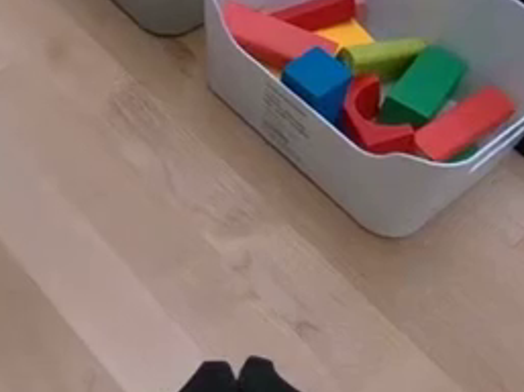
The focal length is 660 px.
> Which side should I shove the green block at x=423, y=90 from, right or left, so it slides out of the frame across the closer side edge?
left
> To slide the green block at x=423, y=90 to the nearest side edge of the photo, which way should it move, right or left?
right
